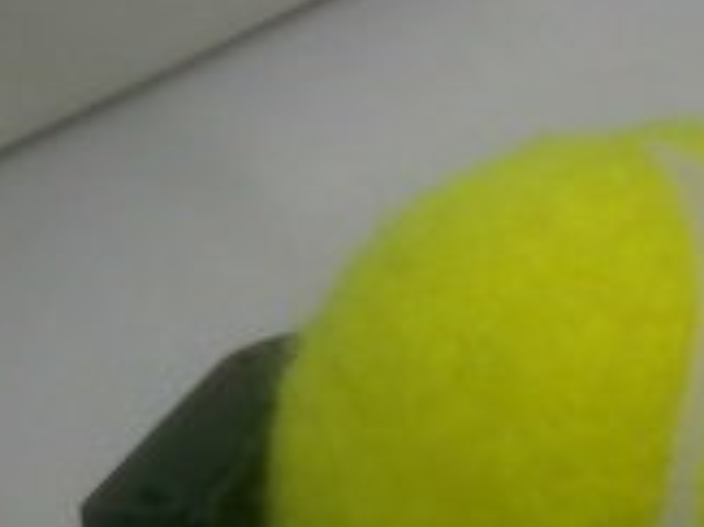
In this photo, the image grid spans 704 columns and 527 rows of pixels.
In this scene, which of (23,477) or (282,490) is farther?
(23,477)

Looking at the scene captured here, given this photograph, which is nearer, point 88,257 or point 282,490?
point 282,490

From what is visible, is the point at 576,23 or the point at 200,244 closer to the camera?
the point at 200,244

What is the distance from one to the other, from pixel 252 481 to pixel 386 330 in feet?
0.06

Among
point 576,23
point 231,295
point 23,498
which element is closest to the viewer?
point 23,498

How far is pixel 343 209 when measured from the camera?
0.856 feet

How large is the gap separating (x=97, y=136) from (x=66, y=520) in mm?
125

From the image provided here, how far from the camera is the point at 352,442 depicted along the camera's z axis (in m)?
0.06

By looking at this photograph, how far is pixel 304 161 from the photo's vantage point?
0.907 ft

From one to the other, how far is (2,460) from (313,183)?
4.06 inches

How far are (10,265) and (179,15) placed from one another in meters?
0.09

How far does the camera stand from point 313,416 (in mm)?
70

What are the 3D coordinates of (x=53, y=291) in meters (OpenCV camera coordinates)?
(-0.073, 0.008, 0.257)

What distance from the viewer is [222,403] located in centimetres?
8.5

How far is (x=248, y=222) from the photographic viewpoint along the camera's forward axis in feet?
0.86

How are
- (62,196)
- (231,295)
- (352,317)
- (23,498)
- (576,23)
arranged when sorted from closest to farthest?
(352,317) → (23,498) → (231,295) → (62,196) → (576,23)

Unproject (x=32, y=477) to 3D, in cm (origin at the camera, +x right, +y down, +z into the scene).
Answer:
(-6.8, 4.7, 22.1)

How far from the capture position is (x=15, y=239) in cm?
27.2

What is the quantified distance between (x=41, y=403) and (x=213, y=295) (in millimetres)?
46

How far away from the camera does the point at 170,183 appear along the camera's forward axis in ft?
0.91

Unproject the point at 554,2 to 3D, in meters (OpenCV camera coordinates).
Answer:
(0.068, -0.087, 0.312)

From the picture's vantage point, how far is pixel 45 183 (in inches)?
11.25

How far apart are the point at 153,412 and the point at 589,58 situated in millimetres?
166
